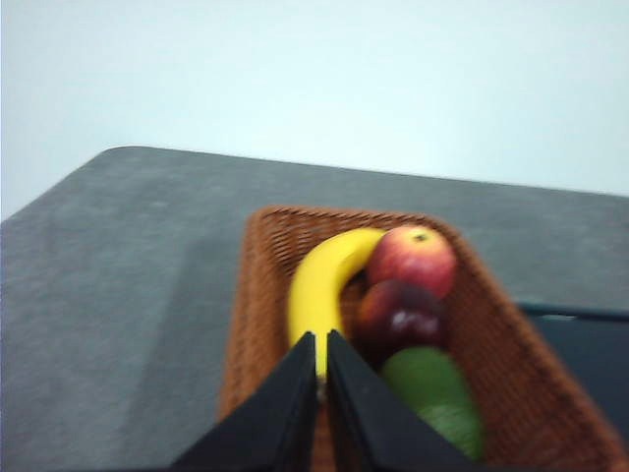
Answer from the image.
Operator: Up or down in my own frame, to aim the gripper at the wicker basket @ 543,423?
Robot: Go down.
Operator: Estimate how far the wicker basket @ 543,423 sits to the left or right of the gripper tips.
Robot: Just about 127 millimetres to the right.
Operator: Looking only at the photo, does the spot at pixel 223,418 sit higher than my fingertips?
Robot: No.
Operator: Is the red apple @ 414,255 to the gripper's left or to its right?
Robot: The answer is right.
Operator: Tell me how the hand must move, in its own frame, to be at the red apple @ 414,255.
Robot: It's 70 millimetres to the right, 62 millimetres down and 210 millimetres forward.
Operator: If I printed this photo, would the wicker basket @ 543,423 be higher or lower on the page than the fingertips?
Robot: In the photo, the wicker basket @ 543,423 appears lower than the fingertips.
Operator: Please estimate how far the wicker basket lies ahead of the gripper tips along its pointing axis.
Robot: Looks like 101 millimetres.
